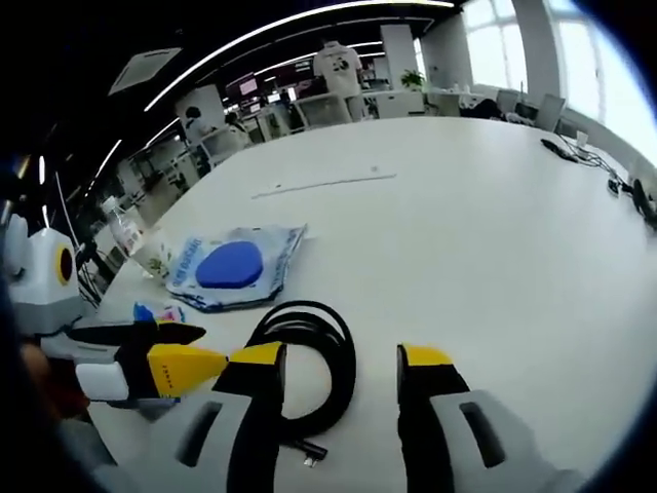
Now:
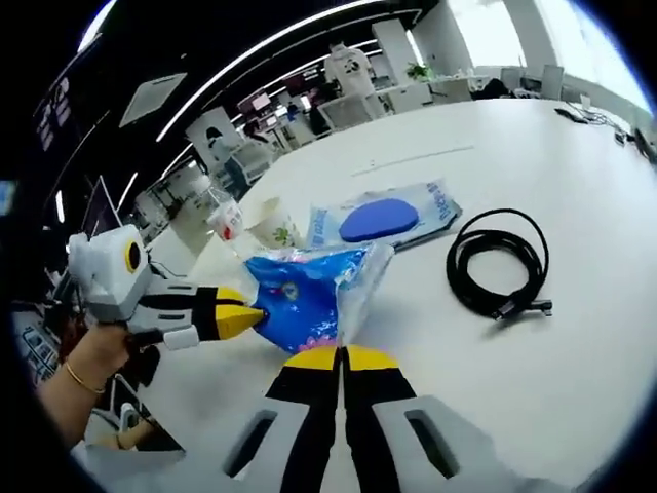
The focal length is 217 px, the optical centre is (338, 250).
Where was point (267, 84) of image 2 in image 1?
[260, 70]
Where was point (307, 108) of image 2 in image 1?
[292, 100]
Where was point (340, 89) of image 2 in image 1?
[327, 86]
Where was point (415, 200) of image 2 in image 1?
[267, 251]
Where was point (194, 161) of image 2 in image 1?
[178, 136]
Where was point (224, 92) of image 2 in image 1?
[219, 71]
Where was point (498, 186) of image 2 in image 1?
[387, 244]
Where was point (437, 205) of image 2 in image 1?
[276, 267]
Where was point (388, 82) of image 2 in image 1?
[385, 86]
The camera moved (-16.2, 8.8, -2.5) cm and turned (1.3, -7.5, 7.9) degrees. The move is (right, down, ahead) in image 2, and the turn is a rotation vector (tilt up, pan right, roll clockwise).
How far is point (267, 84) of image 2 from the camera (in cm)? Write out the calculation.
Match in image 1: (260, 70)
Lens distortion: too large to triangulate
Depth ≈ 423.6 cm
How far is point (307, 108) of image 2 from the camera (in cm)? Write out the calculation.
Match in image 1: (292, 100)
Lens distortion: too large to triangulate
Depth ≈ 279.1 cm
